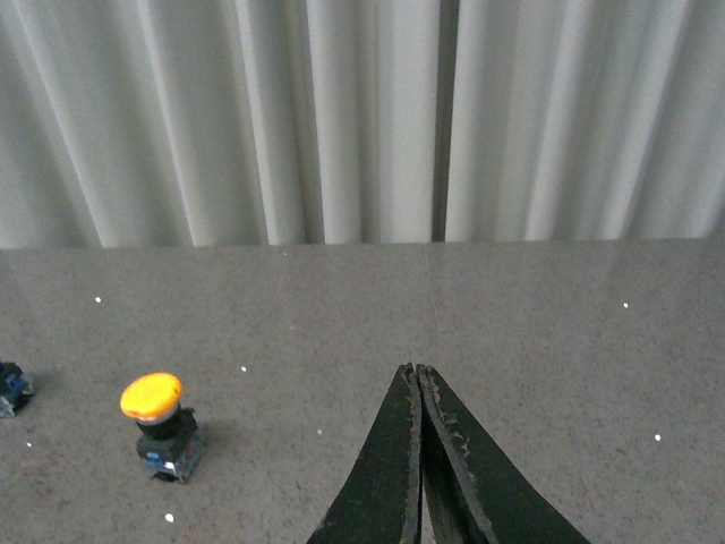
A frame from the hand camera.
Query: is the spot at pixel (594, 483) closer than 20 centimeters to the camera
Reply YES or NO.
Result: NO.
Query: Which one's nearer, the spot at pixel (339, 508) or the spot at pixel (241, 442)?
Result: The spot at pixel (339, 508).
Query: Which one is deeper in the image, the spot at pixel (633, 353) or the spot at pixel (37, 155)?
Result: The spot at pixel (37, 155).
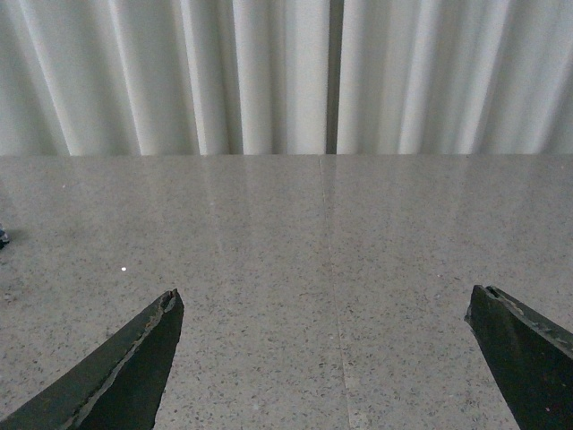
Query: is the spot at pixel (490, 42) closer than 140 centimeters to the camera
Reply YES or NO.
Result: YES.
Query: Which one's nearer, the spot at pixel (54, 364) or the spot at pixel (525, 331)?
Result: The spot at pixel (525, 331).
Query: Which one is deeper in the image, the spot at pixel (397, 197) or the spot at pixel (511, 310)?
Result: The spot at pixel (397, 197).
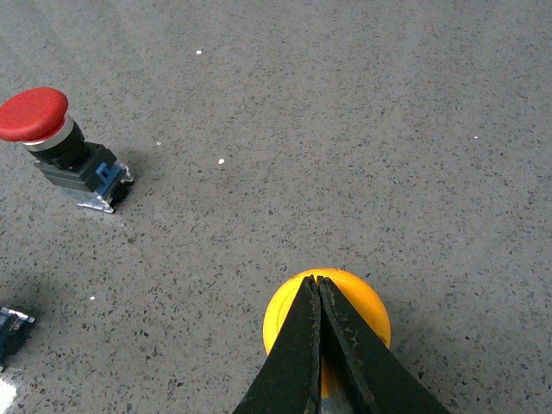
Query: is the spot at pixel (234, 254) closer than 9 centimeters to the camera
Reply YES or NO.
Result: NO.
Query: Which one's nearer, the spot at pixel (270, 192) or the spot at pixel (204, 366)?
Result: The spot at pixel (204, 366).
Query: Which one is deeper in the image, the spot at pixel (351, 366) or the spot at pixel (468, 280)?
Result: The spot at pixel (468, 280).
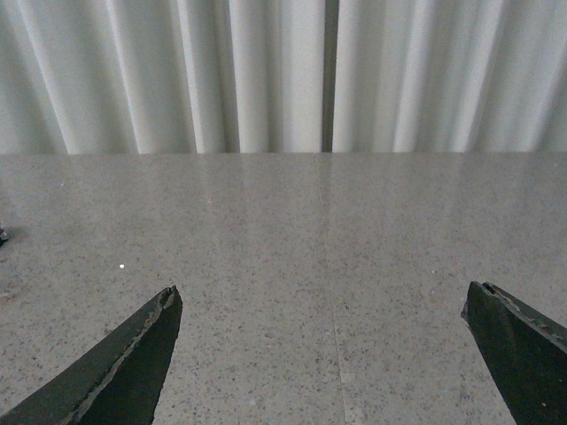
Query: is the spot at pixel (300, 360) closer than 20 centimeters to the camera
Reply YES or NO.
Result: NO.
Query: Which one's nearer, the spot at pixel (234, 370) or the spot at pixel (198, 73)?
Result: The spot at pixel (234, 370).
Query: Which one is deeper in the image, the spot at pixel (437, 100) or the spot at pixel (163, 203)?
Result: The spot at pixel (437, 100).
